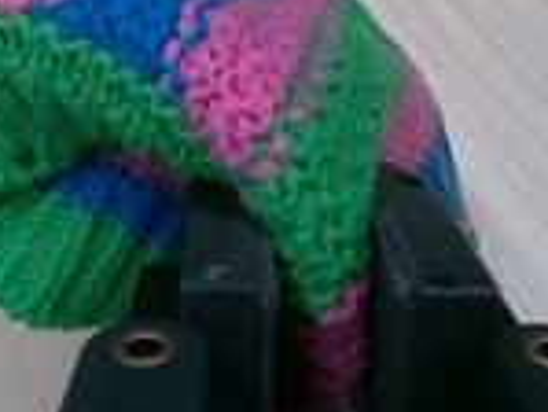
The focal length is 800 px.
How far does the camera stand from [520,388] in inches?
2.55

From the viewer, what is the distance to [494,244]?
0.27 metres

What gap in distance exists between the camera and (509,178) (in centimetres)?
28.2

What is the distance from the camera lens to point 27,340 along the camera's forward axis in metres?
0.24

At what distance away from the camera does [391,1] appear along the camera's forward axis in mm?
316
